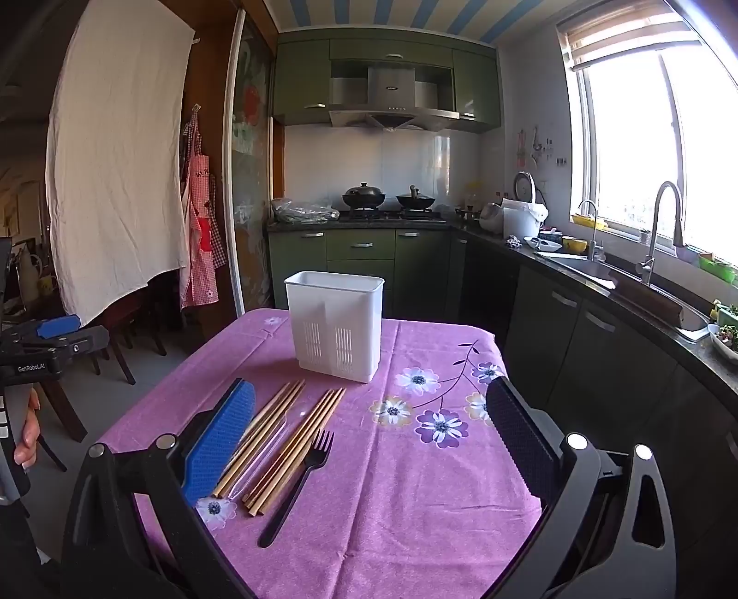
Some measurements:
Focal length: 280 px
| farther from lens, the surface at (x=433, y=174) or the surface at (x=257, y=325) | surface at (x=433, y=174) |
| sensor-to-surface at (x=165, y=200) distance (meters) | 1.08 |
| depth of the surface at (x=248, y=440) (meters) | 0.32 |
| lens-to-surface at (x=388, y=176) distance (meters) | 2.23 |
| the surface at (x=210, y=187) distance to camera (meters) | 1.20 |
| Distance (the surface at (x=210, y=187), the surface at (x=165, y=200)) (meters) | 0.25 |
